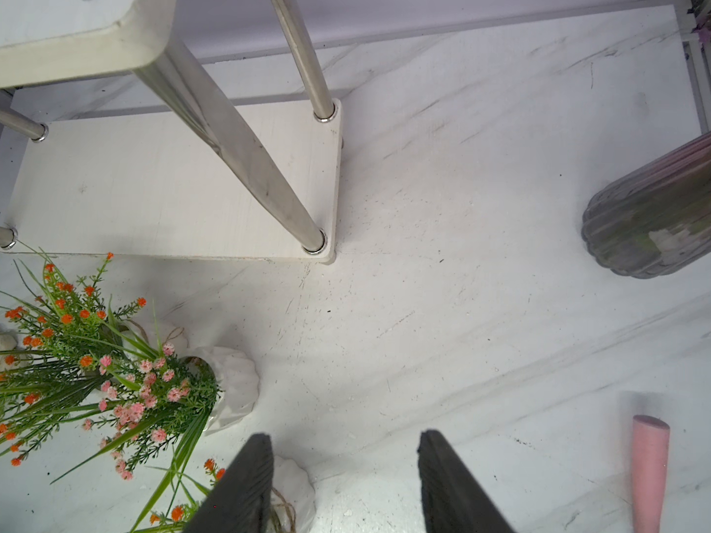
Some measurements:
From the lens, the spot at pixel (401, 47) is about 19.6 inches away.
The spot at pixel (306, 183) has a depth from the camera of 15.7 inches.
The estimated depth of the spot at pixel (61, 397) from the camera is 12.3 inches.
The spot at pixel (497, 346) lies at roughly 15.2 inches from the camera.
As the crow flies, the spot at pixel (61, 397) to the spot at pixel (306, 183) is 12.8 inches.
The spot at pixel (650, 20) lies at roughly 17.5 inches from the camera.
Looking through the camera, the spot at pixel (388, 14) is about 20.0 inches away.
